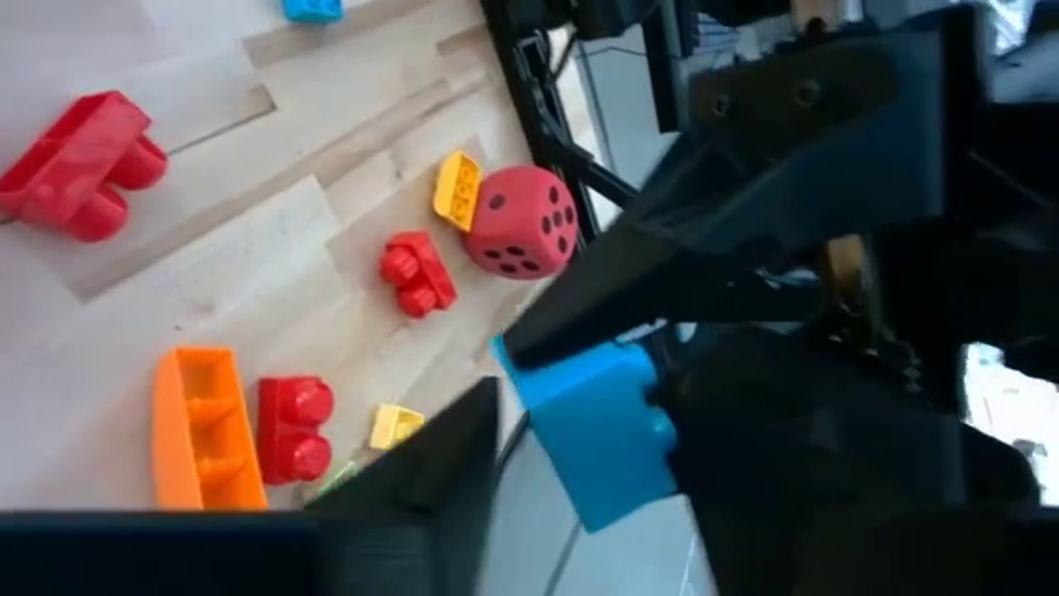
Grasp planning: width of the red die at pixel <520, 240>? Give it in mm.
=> 95 millimetres
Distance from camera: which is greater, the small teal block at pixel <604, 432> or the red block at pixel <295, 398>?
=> the red block
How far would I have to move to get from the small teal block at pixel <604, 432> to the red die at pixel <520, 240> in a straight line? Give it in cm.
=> 37.4 centimetres
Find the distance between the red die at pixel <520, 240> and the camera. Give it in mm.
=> 465 millimetres
